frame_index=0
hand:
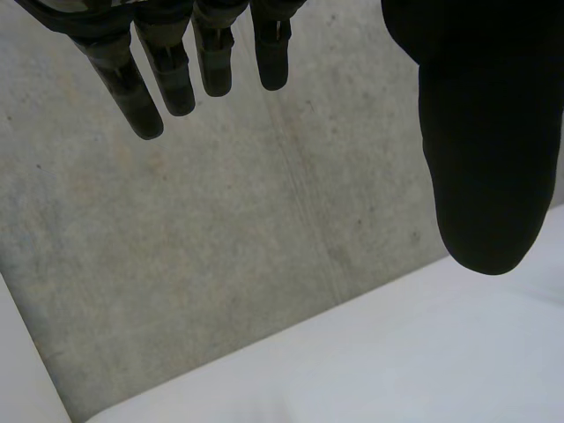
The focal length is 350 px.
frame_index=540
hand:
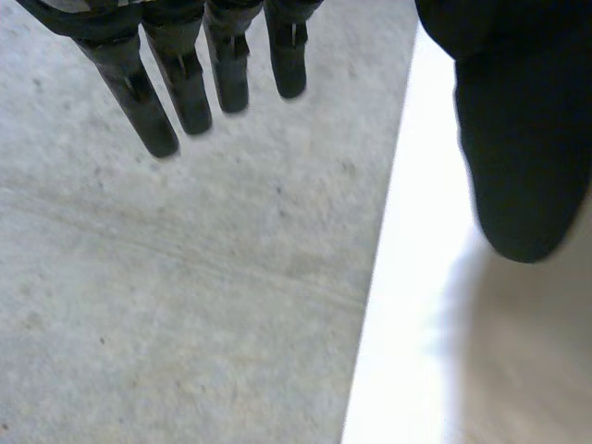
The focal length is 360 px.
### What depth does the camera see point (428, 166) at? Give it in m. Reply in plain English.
Relative to the camera, point (428, 166) sits at a depth of 0.439 m.

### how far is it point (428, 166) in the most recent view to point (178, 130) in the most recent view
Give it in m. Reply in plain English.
The 3D distance between point (428, 166) in the most recent view and point (178, 130) in the most recent view comes to 0.374 m.

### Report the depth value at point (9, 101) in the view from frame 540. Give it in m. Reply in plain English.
The range from the camera to point (9, 101) in the view from frame 540 is 0.536 m.

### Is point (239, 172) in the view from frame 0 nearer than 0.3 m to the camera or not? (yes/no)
no

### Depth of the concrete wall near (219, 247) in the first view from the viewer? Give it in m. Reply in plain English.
The camera is separated from the concrete wall near (219, 247) in the first view by 0.692 m.

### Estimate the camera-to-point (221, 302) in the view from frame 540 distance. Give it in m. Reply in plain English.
Seen from the camera, point (221, 302) in the view from frame 540 lies at a depth of 0.485 m.

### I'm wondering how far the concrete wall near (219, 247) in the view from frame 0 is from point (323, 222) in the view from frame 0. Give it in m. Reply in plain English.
The 3D distance between point (323, 222) in the view from frame 0 and the concrete wall near (219, 247) in the view from frame 0 comes to 0.222 m.

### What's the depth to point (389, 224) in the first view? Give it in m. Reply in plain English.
Point (389, 224) in the first view appears at a camera distance of 0.763 m.

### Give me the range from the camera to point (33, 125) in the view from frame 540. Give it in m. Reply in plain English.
In camera coordinates, point (33, 125) in the view from frame 540 has a depth of 0.529 m.

